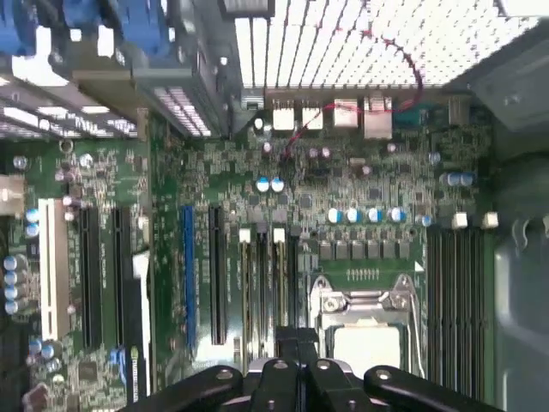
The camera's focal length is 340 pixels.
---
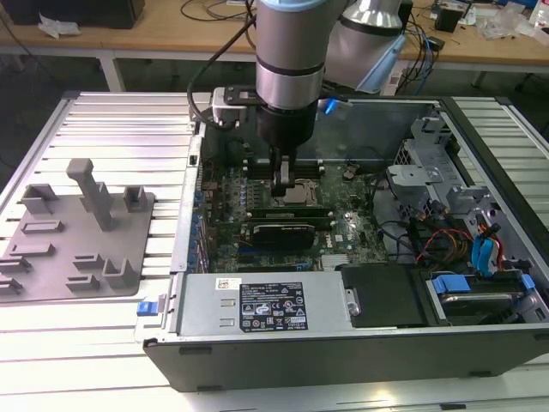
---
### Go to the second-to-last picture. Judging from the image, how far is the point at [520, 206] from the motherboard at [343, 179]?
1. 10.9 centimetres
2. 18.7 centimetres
1

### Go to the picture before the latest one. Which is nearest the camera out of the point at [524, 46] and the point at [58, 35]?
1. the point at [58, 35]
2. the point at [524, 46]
1

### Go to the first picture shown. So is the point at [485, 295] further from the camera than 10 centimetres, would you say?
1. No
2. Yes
2

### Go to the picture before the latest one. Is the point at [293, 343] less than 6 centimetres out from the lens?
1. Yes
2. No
2

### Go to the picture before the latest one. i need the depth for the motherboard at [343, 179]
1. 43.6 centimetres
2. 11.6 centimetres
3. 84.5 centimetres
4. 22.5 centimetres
4

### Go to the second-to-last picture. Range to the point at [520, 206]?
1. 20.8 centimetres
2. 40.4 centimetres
1

